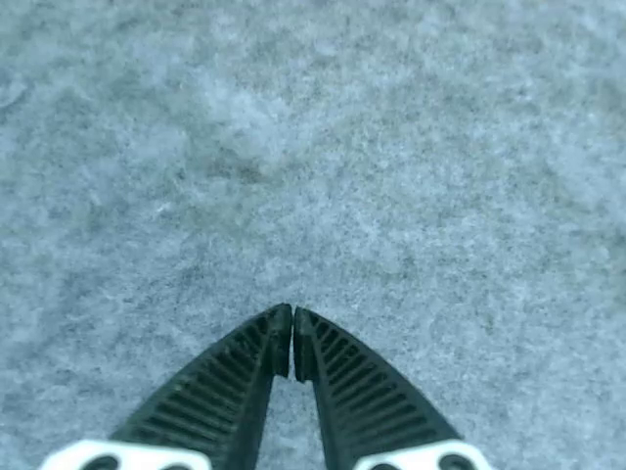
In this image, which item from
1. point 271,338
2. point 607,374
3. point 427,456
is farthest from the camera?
point 607,374

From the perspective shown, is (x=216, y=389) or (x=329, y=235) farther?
(x=329, y=235)

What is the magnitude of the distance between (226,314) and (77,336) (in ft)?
0.151

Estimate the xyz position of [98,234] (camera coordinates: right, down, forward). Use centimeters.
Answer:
(-7.2, 0.0, 14.1)

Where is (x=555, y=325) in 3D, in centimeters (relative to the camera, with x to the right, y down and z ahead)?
(7.0, 2.7, 13.4)

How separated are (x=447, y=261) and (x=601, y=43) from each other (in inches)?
3.57

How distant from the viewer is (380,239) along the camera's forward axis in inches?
5.46

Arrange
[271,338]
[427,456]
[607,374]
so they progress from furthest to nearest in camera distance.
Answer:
[607,374]
[271,338]
[427,456]

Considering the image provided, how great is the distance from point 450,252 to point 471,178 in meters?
0.025

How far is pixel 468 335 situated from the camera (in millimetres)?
134

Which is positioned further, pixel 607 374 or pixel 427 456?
pixel 607 374

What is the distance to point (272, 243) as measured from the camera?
139 mm

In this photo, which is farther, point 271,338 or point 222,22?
point 222,22

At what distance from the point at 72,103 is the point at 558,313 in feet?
0.557

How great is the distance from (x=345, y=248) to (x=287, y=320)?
33 mm

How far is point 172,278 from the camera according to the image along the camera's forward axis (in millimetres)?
138

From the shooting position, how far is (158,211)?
142mm

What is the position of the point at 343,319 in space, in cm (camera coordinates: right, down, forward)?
(0.6, 2.6, 13.5)

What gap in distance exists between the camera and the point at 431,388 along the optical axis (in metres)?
0.132

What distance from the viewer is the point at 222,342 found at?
0.105m

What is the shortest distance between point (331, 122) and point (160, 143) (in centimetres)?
5.6

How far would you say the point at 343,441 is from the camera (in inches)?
3.13

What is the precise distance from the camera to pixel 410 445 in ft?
0.257
